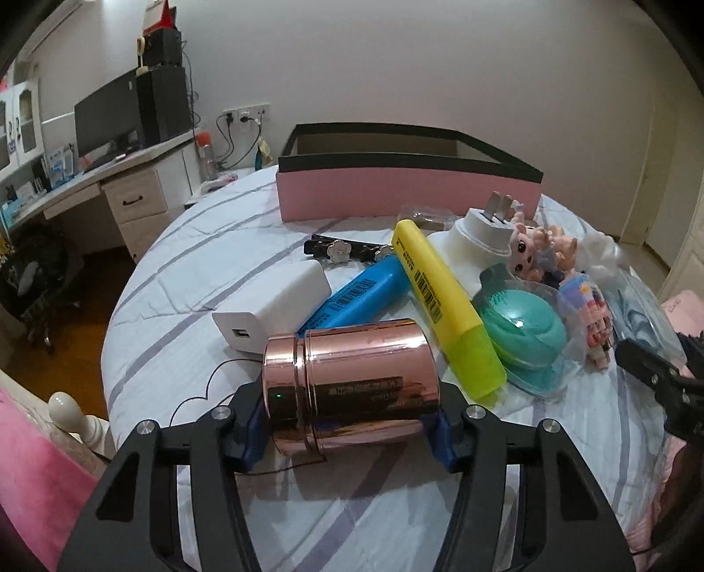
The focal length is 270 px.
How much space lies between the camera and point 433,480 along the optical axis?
0.079 metres

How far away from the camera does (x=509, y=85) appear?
1021 mm

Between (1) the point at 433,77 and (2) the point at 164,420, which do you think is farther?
(1) the point at 433,77

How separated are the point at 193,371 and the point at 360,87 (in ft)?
4.644

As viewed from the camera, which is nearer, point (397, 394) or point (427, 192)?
point (397, 394)

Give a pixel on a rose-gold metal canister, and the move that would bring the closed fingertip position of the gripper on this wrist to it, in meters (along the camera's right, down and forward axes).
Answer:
[352,387], offset (0.002, -0.006, -0.054)

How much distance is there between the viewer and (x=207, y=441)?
0.060 meters

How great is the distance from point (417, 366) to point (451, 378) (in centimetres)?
4.7

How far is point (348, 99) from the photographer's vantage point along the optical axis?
1.106m

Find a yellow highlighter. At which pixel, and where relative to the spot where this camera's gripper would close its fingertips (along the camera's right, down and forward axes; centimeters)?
[445,303], offset (4.6, -2.8, -1.1)

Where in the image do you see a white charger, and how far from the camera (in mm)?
[273,317], 110 mm

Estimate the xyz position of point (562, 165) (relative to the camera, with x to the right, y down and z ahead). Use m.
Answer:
(1.602, -0.913, 1.353)

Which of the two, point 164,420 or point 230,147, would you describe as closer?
point 164,420

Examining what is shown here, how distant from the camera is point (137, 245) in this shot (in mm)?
919

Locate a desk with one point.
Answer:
[110,175]

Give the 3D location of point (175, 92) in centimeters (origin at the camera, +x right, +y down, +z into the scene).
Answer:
(-77.0, -89.4, 79.9)

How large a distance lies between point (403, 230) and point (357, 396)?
0.101 meters

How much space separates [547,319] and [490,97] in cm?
165.1

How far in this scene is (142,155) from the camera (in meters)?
0.684

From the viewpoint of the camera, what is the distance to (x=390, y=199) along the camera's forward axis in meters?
0.231

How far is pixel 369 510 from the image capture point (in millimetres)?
72
